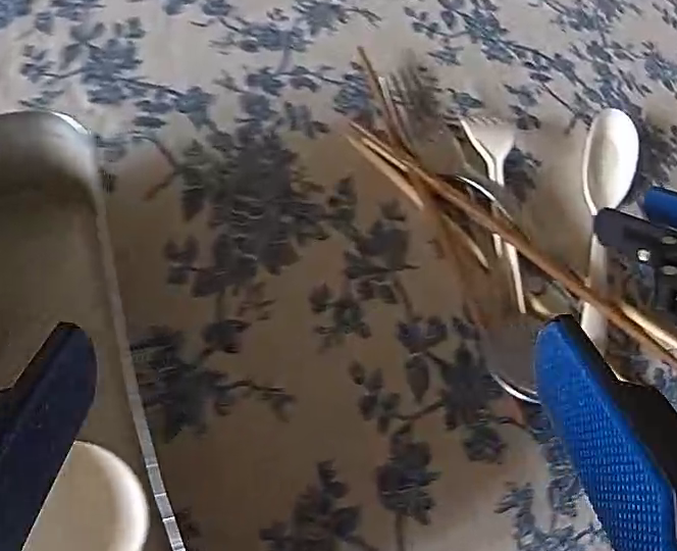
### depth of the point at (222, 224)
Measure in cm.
About 27.4 cm

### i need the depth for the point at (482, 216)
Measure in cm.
About 28.5 cm

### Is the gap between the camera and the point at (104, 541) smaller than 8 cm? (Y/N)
N

